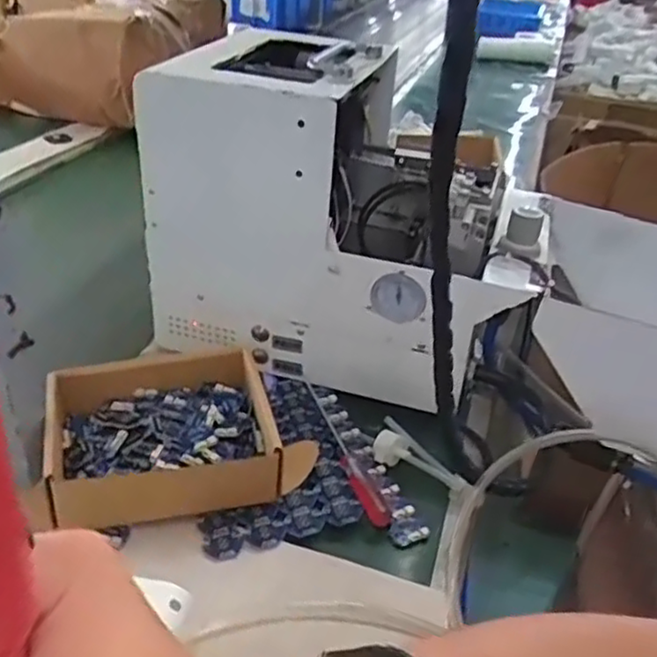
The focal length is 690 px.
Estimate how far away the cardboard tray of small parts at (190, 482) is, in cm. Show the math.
Edges: (20, 497), (318, 447)
True size: about 23.9 cm
Size in the image = sqrt((318 - 20)^2 + (497 - 447)^2) = 302 px
Depth = focal length * true size / size in the image = 690 * 23.9 / 302 = 54.6 cm
